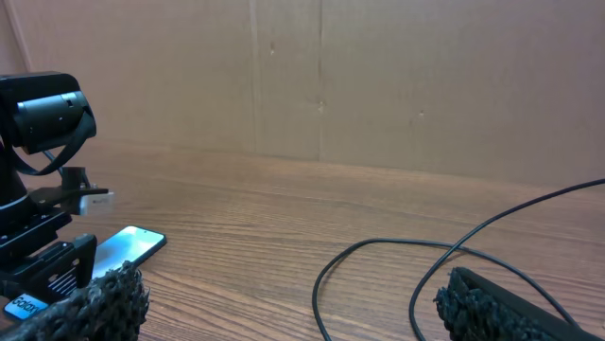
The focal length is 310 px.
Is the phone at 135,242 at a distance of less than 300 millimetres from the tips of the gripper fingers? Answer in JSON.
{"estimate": false}

